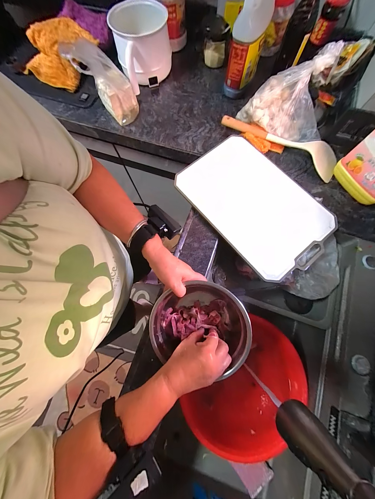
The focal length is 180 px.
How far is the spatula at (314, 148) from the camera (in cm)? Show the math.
Endpoints: (224, 115), (332, 176)
Real span ≈ 35.6 cm
Span in the image = sqrt((332 - 224)^2 + (176 - 115)^2) = 124 px
Distance from the camera = focal length * real span / span in the image = 180 * 35.6 / 124 = 51.7 cm
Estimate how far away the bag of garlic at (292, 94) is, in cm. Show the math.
Endpoints: (327, 43), (302, 142)
Real span ≈ 26.7 cm
Span in the image = sqrt((327 - 302)^2 + (142 - 43)^2) = 102 px
Distance from the camera = focal length * real span / span in the image = 180 * 26.7 / 102 = 47.1 cm
